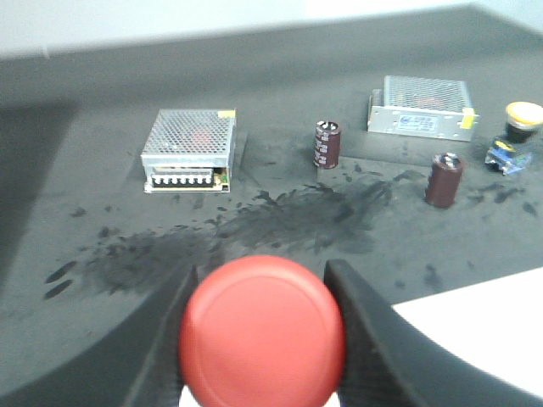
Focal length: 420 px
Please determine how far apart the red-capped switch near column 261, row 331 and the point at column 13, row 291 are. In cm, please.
roughly 36.3 cm
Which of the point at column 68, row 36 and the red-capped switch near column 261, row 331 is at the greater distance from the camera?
the point at column 68, row 36
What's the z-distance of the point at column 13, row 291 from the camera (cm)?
roughly 37.2 cm
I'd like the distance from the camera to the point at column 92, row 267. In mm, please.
roughly 391 mm
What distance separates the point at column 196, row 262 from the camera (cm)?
roughly 39.2 cm
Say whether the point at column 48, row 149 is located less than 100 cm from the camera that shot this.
yes
